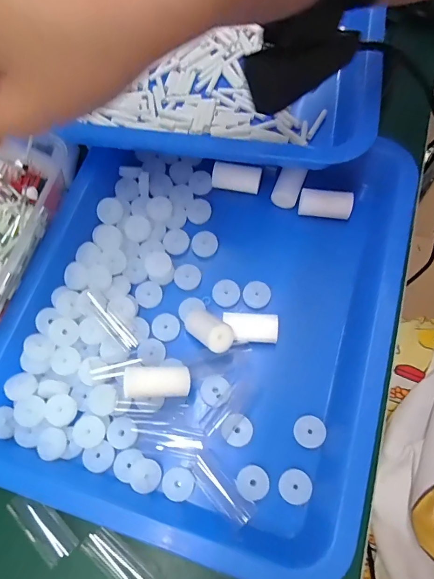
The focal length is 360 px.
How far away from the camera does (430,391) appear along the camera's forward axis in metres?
0.387

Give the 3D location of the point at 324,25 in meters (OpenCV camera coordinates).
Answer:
(0.054, -0.134, 0.205)

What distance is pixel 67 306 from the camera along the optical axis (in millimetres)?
272

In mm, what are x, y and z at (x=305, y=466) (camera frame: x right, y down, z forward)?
(59, 119, 234)

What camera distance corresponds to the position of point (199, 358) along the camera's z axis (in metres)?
0.267

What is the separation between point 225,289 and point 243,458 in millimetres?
125

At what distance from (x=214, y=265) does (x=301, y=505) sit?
18.4cm

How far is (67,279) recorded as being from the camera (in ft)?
0.928

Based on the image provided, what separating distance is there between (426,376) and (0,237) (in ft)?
1.413

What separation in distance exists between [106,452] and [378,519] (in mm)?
297

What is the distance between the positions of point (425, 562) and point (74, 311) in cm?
39.3

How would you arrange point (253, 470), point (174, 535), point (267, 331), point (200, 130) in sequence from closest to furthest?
point (174, 535), point (253, 470), point (267, 331), point (200, 130)

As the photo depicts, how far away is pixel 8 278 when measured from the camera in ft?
0.833

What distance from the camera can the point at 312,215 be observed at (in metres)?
0.314

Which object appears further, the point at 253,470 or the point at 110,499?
the point at 253,470

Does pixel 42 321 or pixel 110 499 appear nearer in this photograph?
pixel 110 499

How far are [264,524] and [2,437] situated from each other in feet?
0.603

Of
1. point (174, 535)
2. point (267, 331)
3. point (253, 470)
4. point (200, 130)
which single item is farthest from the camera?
point (200, 130)

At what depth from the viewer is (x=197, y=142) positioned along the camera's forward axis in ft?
0.919

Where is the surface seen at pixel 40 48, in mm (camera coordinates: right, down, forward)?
(-66, -88, 143)

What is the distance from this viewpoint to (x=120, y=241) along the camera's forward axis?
0.299 m

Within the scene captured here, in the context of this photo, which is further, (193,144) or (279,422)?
(193,144)

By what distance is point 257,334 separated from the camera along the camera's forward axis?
261mm
